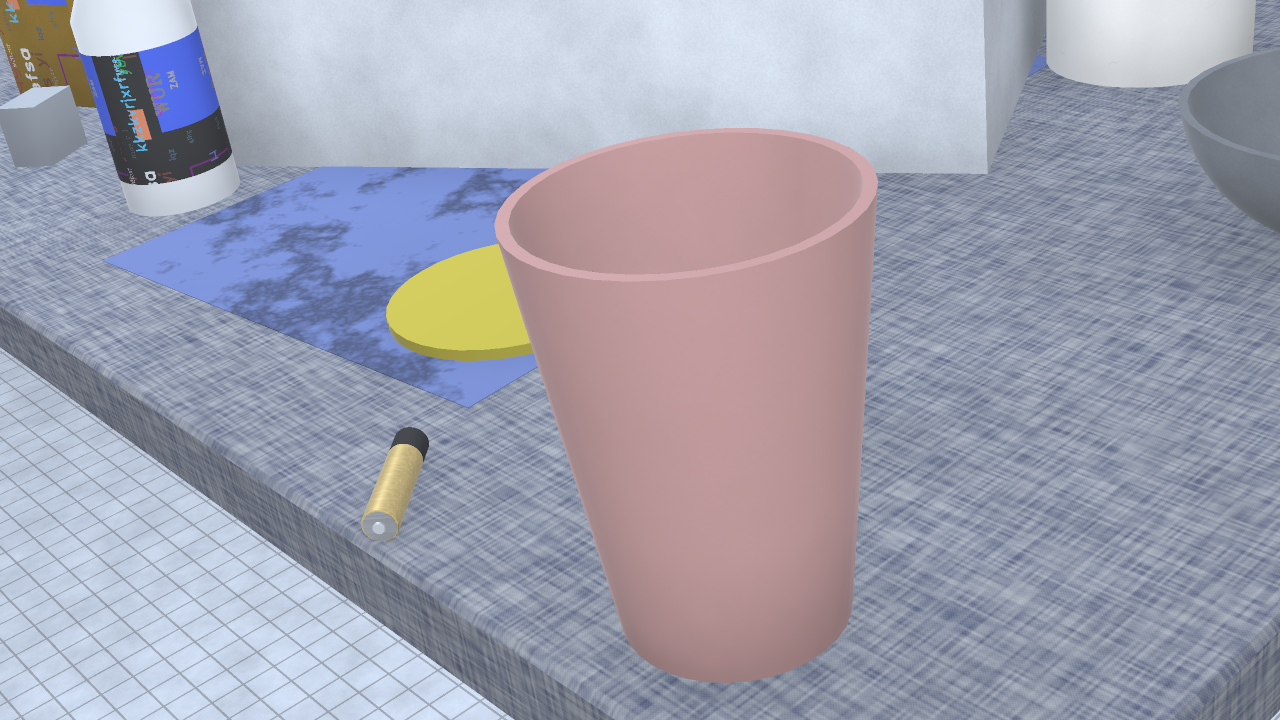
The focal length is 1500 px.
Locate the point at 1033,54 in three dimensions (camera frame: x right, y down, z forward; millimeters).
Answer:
(180, -140, 684)

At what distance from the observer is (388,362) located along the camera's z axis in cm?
50.4

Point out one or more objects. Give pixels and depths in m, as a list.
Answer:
- block [42,126]: 0.737 m
- cup [708,381]: 0.292 m

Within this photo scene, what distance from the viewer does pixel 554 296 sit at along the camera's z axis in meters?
0.293

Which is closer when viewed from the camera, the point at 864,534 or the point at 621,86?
the point at 864,534

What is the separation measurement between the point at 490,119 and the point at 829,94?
151mm

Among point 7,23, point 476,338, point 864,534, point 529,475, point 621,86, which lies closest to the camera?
point 864,534

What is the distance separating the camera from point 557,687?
35.3 cm

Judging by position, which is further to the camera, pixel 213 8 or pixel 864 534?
pixel 213 8

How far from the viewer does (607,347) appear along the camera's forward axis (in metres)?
0.292

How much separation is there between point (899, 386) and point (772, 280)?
173 mm

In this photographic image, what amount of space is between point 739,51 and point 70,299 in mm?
281

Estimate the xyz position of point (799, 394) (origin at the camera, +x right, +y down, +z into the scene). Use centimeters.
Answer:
(3.2, 0.7, 30.0)

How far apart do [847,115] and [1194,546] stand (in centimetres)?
27.2

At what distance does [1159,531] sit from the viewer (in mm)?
368

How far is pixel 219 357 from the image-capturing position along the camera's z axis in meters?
0.525

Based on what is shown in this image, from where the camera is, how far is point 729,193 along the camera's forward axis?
35.0 centimetres

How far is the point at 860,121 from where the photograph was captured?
58.6cm
